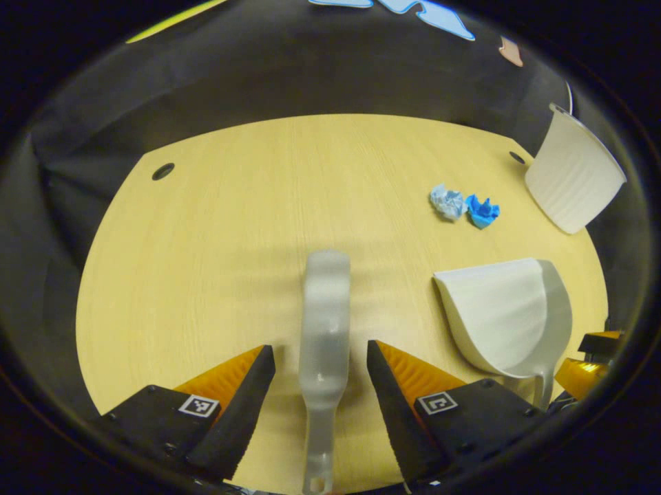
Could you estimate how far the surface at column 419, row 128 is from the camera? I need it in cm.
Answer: about 38.8 cm
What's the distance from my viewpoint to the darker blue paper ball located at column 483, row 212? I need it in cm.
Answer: about 25.2 cm
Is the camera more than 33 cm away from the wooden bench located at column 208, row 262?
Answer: no
